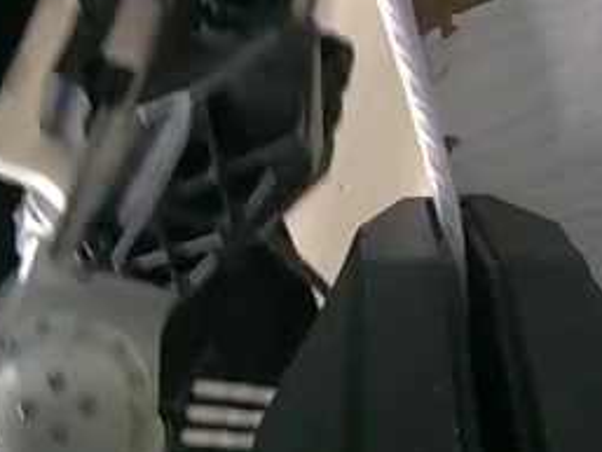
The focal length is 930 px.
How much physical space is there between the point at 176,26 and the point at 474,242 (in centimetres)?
13.8

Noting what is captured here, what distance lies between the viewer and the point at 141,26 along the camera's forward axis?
0.205 m

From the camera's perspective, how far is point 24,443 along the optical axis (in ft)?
0.890

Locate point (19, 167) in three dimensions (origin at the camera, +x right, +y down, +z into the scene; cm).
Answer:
(-6.2, -1.3, 21.1)

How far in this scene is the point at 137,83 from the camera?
8.16 inches

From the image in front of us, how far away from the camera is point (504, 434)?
6.7 cm

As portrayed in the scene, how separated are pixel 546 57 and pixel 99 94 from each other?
0.129 meters

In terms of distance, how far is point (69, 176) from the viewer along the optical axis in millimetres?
219

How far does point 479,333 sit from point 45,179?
160 millimetres

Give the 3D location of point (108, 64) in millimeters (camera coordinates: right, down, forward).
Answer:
(-42, -36, 206)

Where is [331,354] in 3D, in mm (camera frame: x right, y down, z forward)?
(2, 9, 70)

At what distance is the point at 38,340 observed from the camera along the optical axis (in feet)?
0.858

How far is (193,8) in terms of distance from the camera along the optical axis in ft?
0.680

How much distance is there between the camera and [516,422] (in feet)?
0.210

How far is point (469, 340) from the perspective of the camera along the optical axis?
75mm

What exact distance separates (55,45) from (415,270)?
0.492 ft
